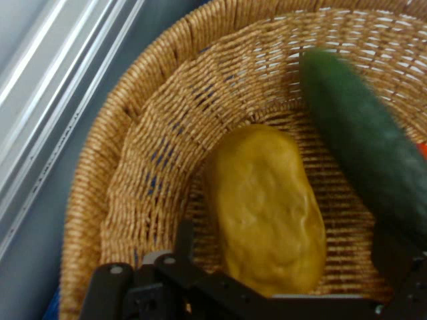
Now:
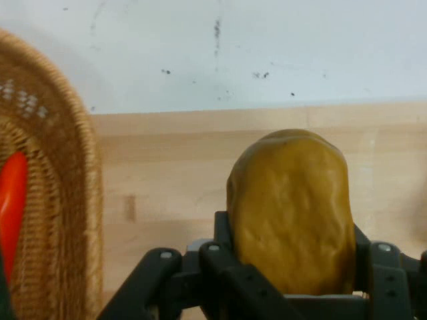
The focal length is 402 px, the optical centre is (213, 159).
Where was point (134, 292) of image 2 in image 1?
on the gripper
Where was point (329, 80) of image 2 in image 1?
out of view
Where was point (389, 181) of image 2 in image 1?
out of view
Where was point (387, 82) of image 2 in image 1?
out of view
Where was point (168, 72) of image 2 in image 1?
out of view
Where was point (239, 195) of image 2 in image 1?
moved
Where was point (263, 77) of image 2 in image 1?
out of view
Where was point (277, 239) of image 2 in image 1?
moved
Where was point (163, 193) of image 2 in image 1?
out of view
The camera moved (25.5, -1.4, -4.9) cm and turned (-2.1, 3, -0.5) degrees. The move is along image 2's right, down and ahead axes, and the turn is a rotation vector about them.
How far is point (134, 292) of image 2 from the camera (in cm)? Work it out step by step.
Match in image 1: it moves with the camera, so can't triangulate
Depth ~ 10.9 cm
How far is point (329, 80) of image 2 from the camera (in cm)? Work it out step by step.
Match in image 1: out of view, so can't triangulate
Depth ~ 36.0 cm
